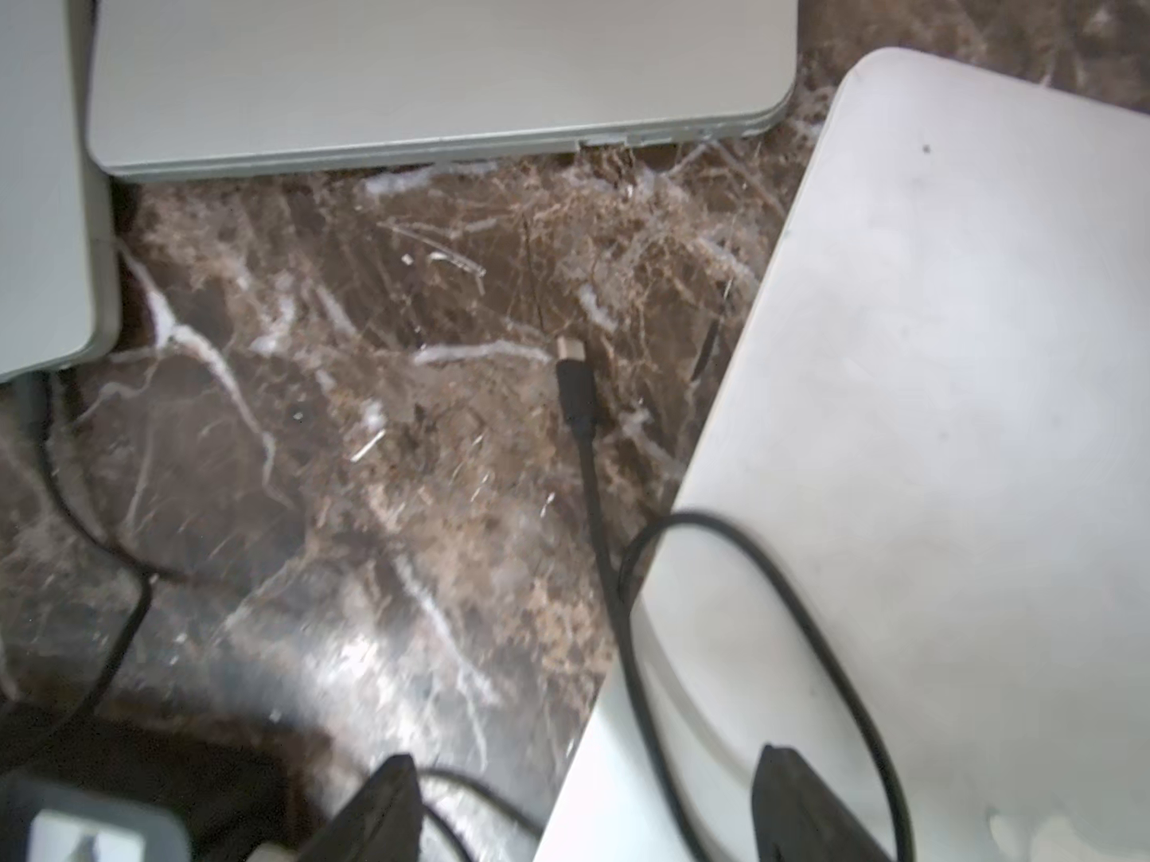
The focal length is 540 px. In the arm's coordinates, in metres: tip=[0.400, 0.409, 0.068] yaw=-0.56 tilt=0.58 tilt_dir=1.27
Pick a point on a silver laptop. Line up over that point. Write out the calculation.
Silver laptop: at (235, 87)
Where the gripper would land: (614, 718)
Offset right in the picture ≈ -0.113 m
Offset up in the picture ≈ 0.162 m
Picture right, in the arm's axes = (cos(yaw), sin(yaw)) = (cos(-0.56), sin(-0.56)) = (0.847, -0.531)
Picture up, in the arm's axes = (-sin(yaw), cos(yaw)) = (0.531, 0.847)
Move = offset right × picture right + offset up × picture up = -0.113 × (0.847, -0.531) + 0.162 × (0.531, 0.847) = (-0.010, 0.197) m
New position = tip + move = (0.400, 0.409) + (-0.010, 0.197) = (0.390, 0.606) m
Distance to move = √((-0.010)² + 0.197²) = 0.197 m
Lined up before the move (within 0.02 m)? 0.197 ≥ 0.02, so no
